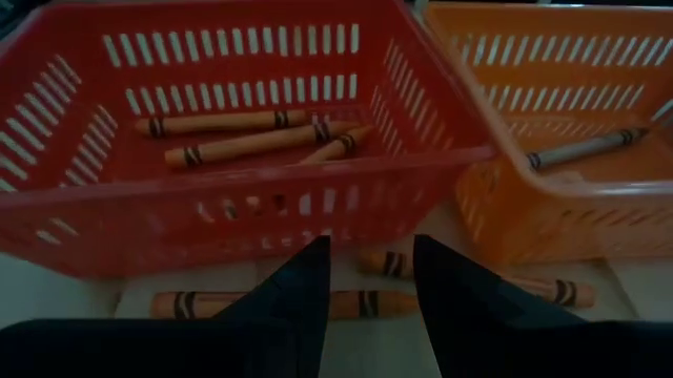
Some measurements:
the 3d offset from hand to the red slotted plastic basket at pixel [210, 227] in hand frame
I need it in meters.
left: 0.049 m / up: 0.009 m / back: 0.004 m
